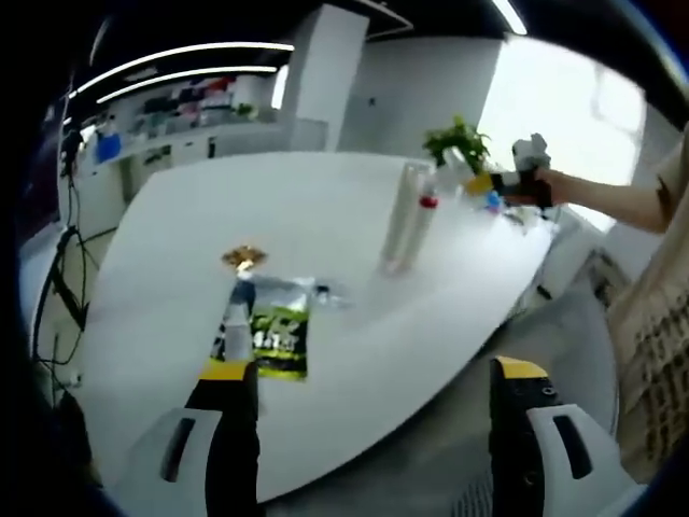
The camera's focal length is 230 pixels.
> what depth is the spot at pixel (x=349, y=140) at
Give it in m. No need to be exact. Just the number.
3.3
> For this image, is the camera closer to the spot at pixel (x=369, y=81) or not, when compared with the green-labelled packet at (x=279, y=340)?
no
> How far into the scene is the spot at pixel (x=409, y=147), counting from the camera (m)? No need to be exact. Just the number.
2.6
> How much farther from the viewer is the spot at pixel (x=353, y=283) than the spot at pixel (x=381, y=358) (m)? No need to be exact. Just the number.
0.1
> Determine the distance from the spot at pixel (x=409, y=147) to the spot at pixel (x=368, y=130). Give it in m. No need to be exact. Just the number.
0.8
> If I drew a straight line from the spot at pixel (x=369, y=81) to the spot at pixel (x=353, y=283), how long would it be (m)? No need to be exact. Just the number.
3.5
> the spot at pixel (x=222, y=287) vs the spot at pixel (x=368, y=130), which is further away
spot at pixel (x=368, y=130)
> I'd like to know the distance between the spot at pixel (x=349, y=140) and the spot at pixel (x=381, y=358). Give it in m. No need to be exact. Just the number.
3.7
